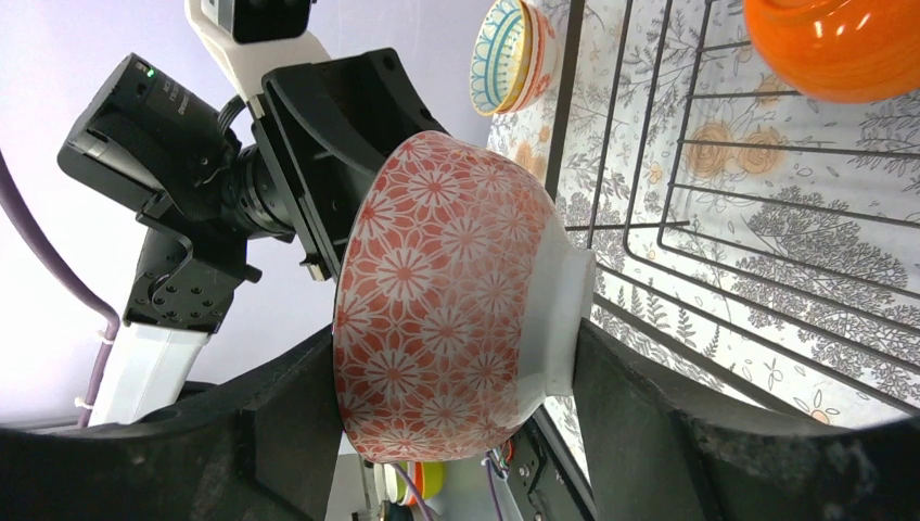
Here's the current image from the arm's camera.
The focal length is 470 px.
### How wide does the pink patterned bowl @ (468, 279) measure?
62 mm.

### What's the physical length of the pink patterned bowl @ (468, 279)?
90 mm.

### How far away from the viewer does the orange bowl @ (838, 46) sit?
201 mm.

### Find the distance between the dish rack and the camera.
305 mm.

